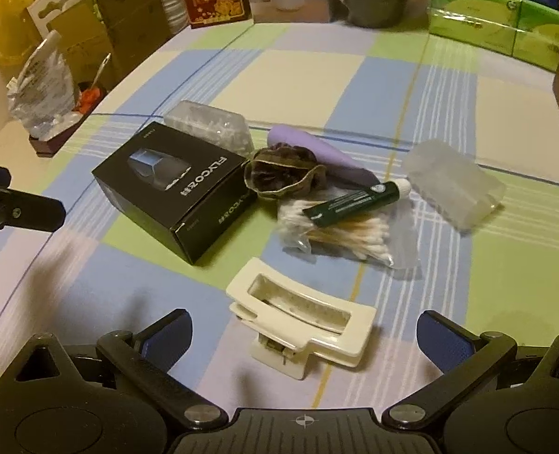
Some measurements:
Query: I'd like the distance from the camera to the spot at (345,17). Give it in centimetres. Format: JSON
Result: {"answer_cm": 49.8}
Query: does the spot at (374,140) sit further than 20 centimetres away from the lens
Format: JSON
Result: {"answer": true}
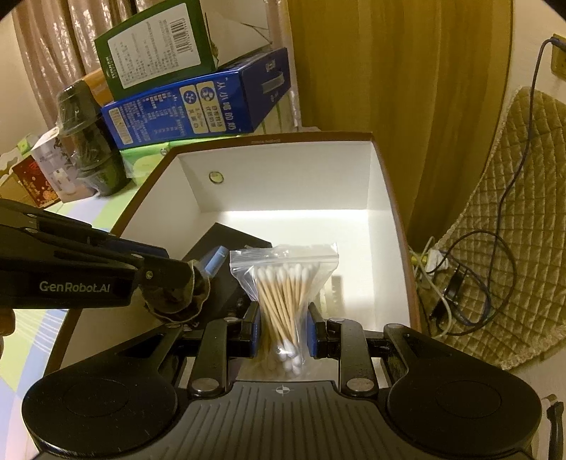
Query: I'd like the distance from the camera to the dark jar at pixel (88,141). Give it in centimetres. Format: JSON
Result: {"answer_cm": 38.7}
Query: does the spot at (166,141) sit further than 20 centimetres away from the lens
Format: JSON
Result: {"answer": true}
